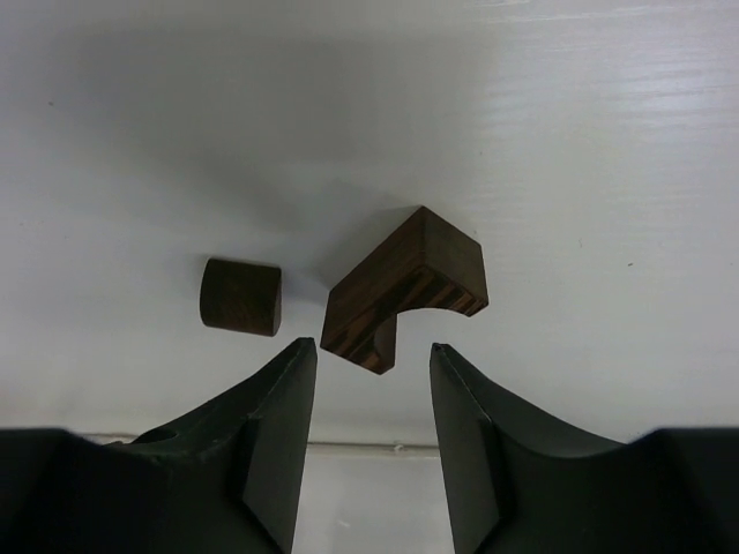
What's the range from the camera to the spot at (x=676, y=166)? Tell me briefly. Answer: The estimated depth of the spot at (x=676, y=166) from the camera is 5.4 inches.
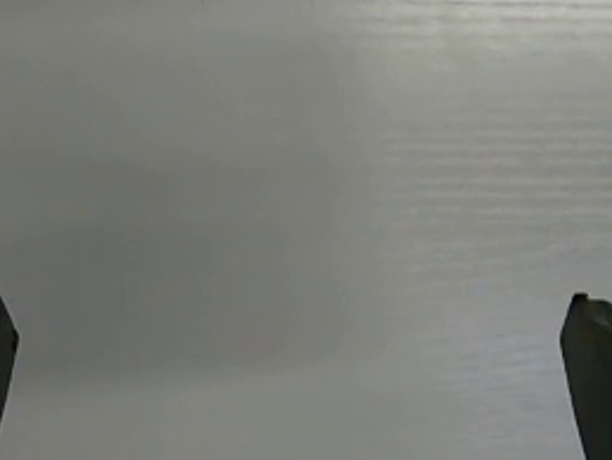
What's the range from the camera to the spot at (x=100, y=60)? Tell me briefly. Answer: The estimated depth of the spot at (x=100, y=60) from the camera is 10.1 inches.
